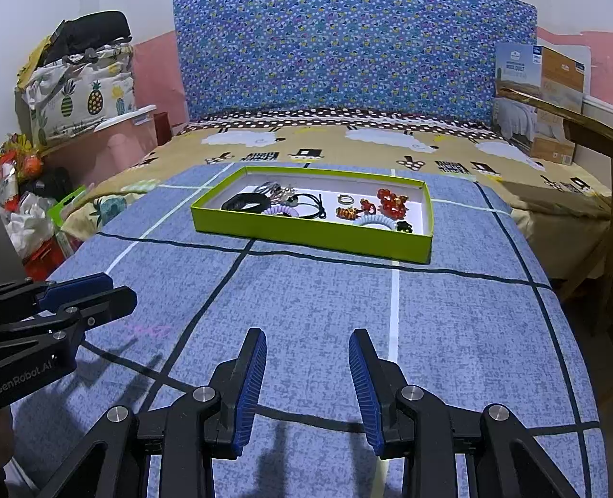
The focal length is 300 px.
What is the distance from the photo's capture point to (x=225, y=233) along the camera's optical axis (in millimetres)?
343

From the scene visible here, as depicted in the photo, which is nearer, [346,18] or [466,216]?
[466,216]

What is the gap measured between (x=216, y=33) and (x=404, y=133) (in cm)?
110.9

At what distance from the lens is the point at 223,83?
1370mm

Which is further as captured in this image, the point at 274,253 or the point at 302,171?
the point at 302,171

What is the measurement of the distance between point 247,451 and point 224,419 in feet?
0.335

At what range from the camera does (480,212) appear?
372 mm

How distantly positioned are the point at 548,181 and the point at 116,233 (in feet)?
3.803

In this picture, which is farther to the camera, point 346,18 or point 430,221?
point 346,18

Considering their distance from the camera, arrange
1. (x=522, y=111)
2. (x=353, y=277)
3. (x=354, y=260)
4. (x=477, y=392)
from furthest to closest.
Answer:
(x=522, y=111)
(x=354, y=260)
(x=353, y=277)
(x=477, y=392)

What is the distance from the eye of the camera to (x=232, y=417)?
6.7 cm

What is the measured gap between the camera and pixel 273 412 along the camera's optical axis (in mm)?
162

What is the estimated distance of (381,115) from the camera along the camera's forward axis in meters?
1.326

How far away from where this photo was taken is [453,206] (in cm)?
38.6

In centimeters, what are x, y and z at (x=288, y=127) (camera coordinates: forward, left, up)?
(116.2, 7.4, 51.1)

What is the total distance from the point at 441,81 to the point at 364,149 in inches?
32.05

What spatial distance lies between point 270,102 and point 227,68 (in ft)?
1.039

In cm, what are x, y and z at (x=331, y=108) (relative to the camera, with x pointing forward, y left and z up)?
(139.3, -12.6, 72.6)

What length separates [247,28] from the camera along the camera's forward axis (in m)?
1.183

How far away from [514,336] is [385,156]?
2.306ft

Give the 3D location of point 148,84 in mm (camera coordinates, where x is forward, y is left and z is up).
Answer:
(1359, 922, 986)

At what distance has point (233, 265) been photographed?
0.954ft

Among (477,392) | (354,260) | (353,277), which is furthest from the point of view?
(354,260)
